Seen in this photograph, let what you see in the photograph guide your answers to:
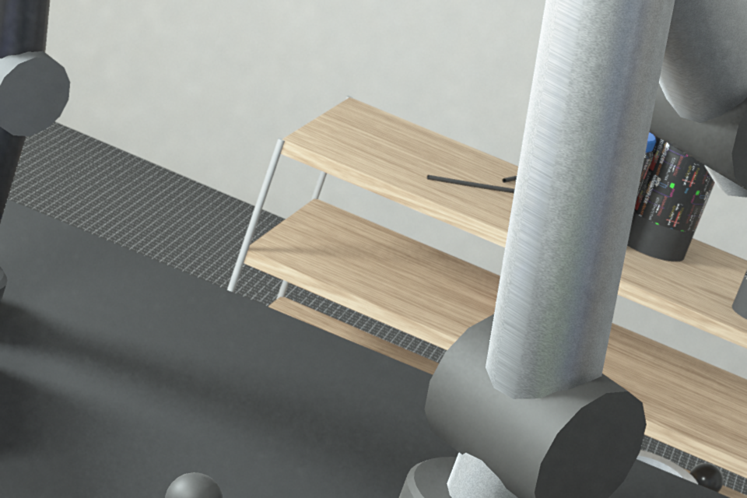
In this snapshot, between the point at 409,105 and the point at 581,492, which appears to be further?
the point at 409,105

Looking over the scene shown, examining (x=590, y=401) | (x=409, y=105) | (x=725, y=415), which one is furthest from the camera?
(x=409, y=105)

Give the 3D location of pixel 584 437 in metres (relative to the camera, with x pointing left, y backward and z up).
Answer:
(-0.147, -1.652, -0.132)

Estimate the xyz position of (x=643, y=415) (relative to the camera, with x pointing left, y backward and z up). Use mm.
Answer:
(-193, -1688, -118)

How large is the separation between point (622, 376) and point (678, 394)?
7.2 centimetres

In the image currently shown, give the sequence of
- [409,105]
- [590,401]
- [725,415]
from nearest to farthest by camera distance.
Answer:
[590,401]
[725,415]
[409,105]

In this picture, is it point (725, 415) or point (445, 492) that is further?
point (725, 415)

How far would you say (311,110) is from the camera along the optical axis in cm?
467.8

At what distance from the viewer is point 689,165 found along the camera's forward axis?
274.1cm

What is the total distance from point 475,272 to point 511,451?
4.334 feet

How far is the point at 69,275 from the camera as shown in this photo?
1955mm

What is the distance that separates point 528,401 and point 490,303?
123.2cm

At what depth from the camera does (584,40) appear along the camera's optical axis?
1515mm

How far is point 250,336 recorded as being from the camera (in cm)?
196.3

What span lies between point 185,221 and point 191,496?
9.769 ft

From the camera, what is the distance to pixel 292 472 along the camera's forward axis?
5.727ft

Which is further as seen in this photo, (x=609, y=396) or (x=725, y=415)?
(x=725, y=415)

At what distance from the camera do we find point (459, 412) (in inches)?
66.38

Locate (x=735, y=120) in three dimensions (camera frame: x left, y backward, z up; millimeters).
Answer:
(-266, -1740, 94)

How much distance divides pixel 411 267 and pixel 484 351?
1.220 meters

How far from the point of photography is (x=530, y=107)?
157.3 cm

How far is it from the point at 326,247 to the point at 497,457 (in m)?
1.223

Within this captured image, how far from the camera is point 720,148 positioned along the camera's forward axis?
175.6 cm
